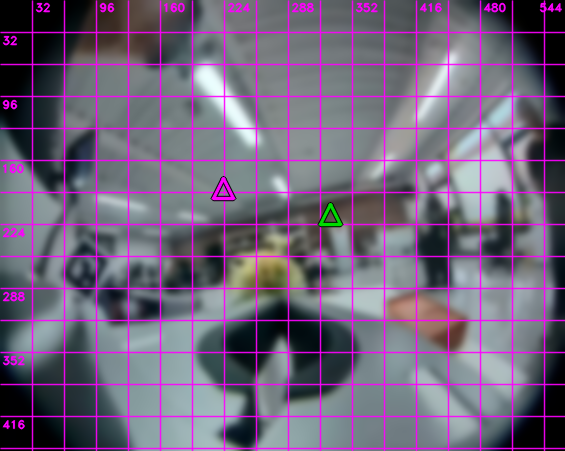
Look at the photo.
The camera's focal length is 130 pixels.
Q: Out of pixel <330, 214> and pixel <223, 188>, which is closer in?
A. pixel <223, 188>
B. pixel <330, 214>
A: A. pixel <223, 188>
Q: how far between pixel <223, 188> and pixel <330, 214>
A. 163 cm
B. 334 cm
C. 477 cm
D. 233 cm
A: B. 334 cm
